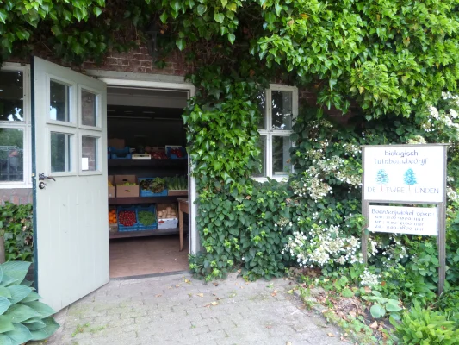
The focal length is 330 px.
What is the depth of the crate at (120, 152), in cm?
506.9
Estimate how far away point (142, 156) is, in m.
5.103
